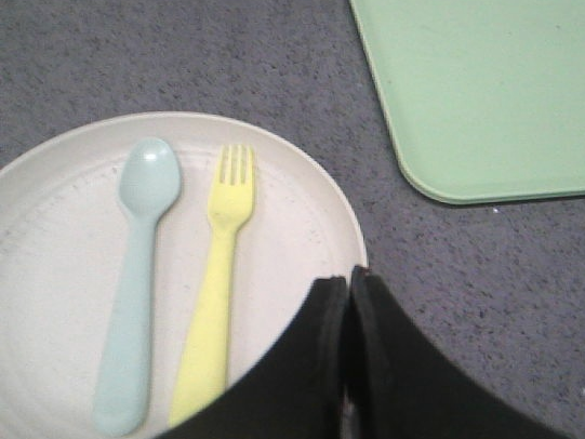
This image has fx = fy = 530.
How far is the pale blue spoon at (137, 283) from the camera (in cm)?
28.3
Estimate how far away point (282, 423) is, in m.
0.065
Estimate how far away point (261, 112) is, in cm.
35.7
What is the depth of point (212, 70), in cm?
37.5
